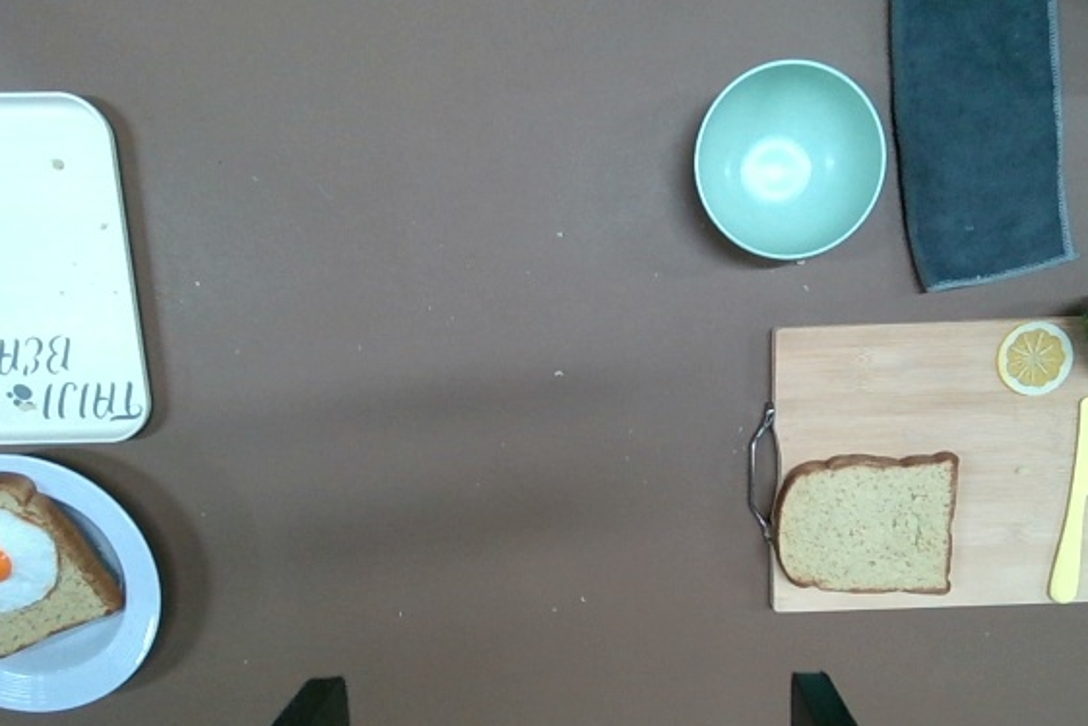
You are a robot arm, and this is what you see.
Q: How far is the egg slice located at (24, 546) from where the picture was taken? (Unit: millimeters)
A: Approximately 576 mm.
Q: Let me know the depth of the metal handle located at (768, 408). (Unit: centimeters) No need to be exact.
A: Roughly 60 cm from the viewpoint.
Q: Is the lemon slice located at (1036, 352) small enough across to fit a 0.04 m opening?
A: No
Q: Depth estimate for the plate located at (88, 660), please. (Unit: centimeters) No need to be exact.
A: I'd say 61 cm.
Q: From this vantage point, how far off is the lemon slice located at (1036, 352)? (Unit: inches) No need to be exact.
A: It's about 23 in away.
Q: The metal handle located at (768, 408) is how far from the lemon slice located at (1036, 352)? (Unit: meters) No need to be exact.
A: Best guess: 0.21 m.
